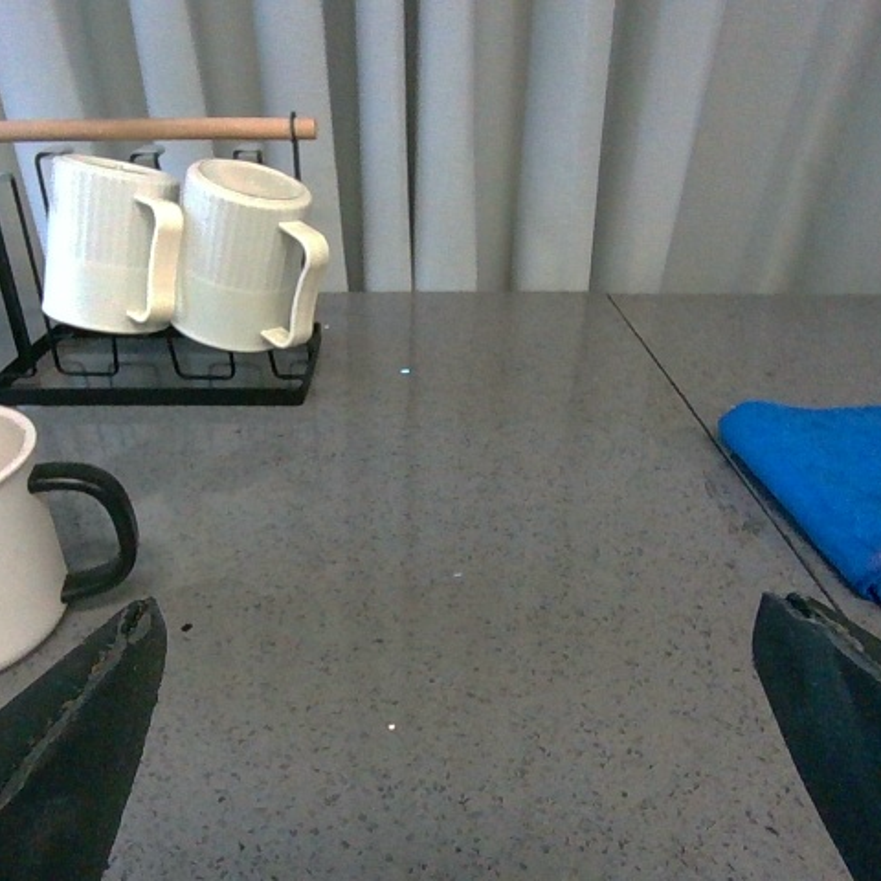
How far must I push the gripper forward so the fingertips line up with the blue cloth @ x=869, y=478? Approx. 25 centimeters.
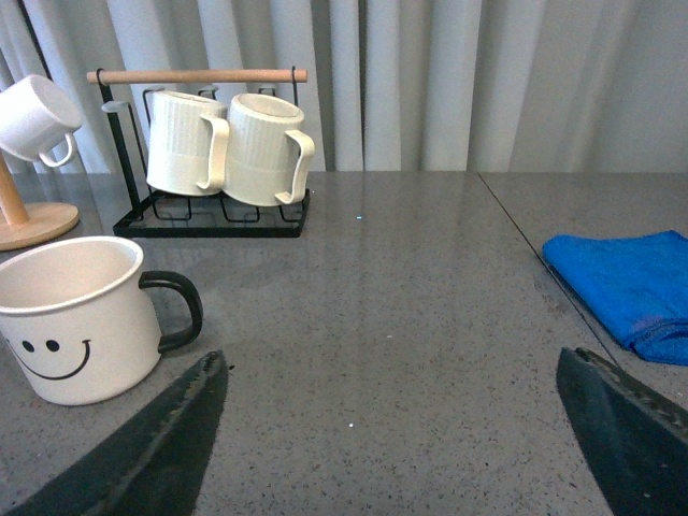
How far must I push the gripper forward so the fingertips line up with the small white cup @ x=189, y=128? Approx. 37 centimeters.
